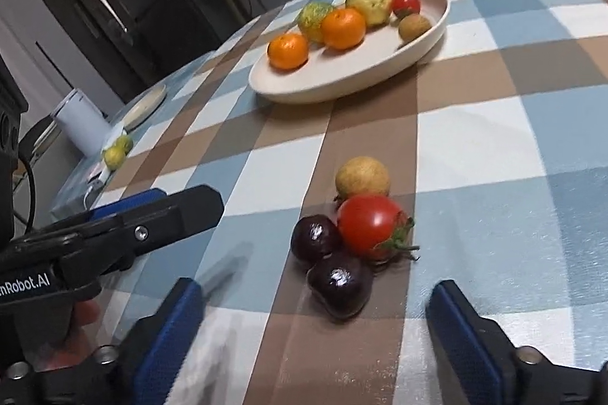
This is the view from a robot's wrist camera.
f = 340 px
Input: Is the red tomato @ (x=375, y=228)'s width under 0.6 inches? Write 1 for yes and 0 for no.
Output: 0
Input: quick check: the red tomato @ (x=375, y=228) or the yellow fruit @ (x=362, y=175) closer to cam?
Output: It's the red tomato.
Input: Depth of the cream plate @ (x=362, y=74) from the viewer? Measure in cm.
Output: Approximately 23.1 centimeters.
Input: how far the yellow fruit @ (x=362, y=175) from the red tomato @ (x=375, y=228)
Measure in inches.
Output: Roughly 1.4 inches.
